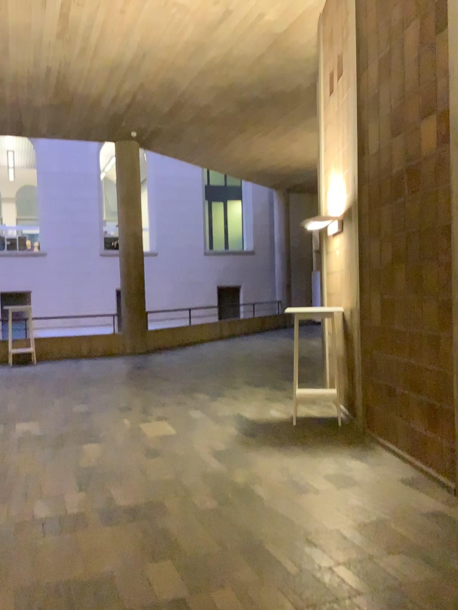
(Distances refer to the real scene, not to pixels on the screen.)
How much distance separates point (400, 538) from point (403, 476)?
3.50ft

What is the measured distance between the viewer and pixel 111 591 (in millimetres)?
2783

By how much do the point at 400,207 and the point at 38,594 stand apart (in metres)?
3.62

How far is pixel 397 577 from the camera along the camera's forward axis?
2.83 meters

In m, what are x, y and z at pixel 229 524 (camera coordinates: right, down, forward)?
(0.00, 1.29, 3.52)

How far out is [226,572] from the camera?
9.63 feet

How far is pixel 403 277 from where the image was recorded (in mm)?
4717

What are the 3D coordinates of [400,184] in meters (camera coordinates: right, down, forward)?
(1.35, -0.94, 4.68)

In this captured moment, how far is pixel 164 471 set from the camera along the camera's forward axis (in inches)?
178

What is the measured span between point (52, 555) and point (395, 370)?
299 cm

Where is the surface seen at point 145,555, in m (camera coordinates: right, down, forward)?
(-0.44, 1.31, 3.14)

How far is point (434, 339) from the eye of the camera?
4.21 meters

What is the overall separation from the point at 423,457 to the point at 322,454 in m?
0.82

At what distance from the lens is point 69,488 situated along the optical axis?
4.21m

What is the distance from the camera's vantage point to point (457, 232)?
3767 mm

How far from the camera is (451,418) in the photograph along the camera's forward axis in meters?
3.94

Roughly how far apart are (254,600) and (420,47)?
369cm
